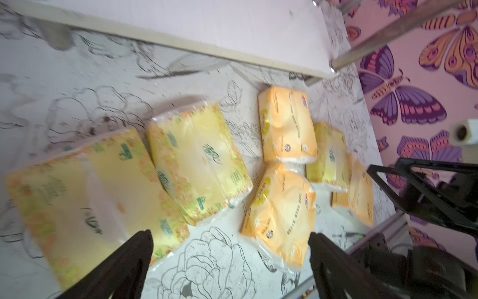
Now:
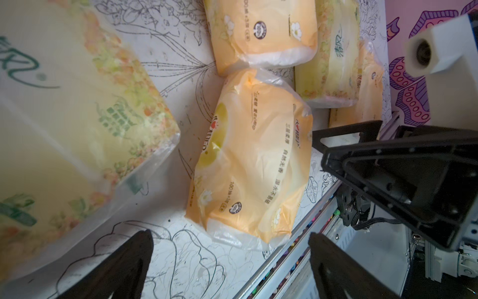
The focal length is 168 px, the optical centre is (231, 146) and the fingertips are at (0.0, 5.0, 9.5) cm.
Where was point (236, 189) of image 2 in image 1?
[271, 222]
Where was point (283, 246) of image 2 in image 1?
[296, 291]
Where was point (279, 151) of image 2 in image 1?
[295, 205]
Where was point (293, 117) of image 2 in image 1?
[304, 190]
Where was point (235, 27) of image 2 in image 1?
[277, 146]
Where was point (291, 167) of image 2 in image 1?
[302, 218]
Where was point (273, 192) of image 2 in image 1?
[291, 227]
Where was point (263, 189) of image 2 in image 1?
[285, 225]
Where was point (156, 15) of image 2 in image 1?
[242, 135]
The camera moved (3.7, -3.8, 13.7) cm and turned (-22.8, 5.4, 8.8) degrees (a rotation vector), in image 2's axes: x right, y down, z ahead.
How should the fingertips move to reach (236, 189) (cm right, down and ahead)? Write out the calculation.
In image 1: (271, 222)
Lens distortion: small, but non-square pixels can throw off triangulation
Depth: about 12.1 cm
Right of the camera: about 0.4 cm
Down from the camera: about 2.9 cm
Offset = (right, down, depth) - fingertips = (0.4, 2.9, 12.1) - (0.0, 5.0, 9.5) = (0.4, -2.1, 2.6) cm
Is that point where the fingertips would close? no
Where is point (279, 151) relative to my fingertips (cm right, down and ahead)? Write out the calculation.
In image 1: (295, 205)
Lens distortion: small, but non-square pixels can throw off triangulation
Depth: about 12.9 cm
Right of the camera = (x - centre x) * depth / focal length = (279 - 231) * 12.9 / 168 = 3.7 cm
Down from the camera = (y - centre y) * depth / focal length = (151 - 146) * 12.9 / 168 = 0.4 cm
Offset = (right, down, depth) - fingertips = (3.7, 0.4, 12.9) - (0.0, 5.0, 9.5) = (3.7, -4.6, 3.4) cm
Is that point where the fingertips would close? no
